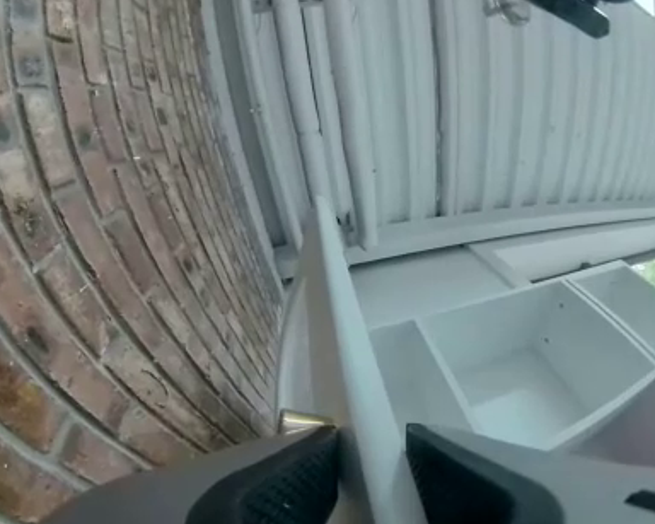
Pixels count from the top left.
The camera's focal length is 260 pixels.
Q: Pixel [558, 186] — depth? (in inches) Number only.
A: 54.0
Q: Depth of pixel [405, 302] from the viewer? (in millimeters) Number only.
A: 1041
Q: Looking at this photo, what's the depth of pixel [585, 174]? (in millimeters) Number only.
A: 1331
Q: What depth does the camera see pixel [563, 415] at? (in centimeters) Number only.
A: 38.4
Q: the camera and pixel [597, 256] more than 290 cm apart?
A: no
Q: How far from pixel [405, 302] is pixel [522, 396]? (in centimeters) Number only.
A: 61.8
